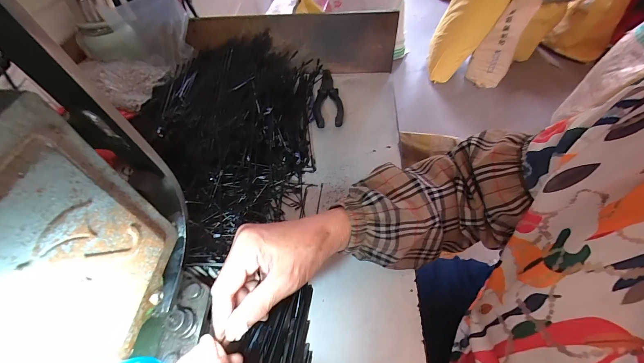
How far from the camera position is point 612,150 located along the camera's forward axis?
0.195m

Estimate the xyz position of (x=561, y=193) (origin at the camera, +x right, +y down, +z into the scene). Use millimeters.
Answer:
(192, 10, 220)

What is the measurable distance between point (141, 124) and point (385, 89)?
1.370 feet

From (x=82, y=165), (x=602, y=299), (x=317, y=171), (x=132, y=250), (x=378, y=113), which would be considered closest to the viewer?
(x=82, y=165)

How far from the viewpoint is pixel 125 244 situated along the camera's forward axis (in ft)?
0.481

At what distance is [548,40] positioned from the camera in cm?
188.0

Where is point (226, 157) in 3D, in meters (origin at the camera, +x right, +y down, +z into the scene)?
(-0.135, -0.034, 0.389)

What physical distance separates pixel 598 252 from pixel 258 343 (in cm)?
28.9

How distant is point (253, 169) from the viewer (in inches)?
15.24

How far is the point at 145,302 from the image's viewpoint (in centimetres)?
16.7

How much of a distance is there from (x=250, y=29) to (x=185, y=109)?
233mm

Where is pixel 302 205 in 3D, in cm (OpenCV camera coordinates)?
(-2.7, 3.3, 37.9)

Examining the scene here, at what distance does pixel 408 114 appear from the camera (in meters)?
1.820

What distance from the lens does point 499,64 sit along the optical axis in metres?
1.661

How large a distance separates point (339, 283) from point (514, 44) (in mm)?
1901

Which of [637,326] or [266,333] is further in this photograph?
[266,333]

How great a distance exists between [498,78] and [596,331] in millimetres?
1979

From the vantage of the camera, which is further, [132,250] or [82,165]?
[132,250]

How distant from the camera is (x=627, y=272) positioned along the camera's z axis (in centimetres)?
17.4

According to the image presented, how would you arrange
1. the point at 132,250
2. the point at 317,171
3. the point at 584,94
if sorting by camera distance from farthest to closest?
the point at 584,94
the point at 317,171
the point at 132,250

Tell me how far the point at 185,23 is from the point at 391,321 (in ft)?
1.872

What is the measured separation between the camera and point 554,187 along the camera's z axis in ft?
0.733

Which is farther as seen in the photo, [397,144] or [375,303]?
[397,144]
